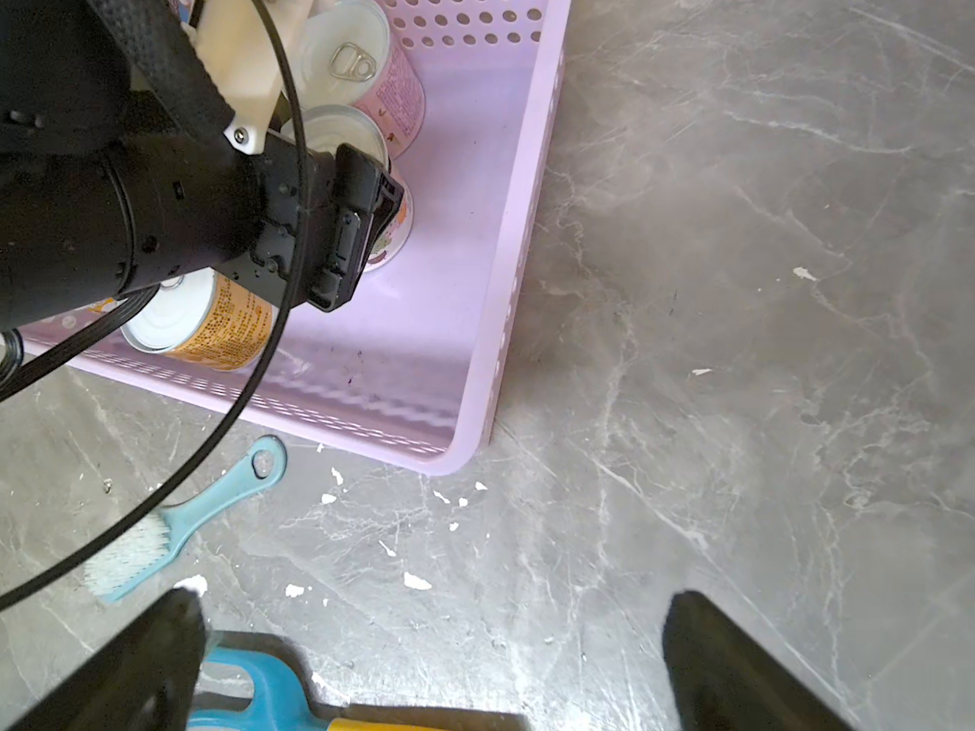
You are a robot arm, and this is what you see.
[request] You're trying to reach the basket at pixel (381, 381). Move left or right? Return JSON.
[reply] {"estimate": "left"}
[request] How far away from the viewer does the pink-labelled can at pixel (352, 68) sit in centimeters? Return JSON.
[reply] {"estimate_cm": 29.6}
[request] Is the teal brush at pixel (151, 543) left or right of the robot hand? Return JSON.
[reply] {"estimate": "left"}
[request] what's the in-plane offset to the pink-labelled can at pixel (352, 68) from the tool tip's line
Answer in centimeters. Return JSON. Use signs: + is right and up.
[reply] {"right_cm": -4.3, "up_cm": 8.8}
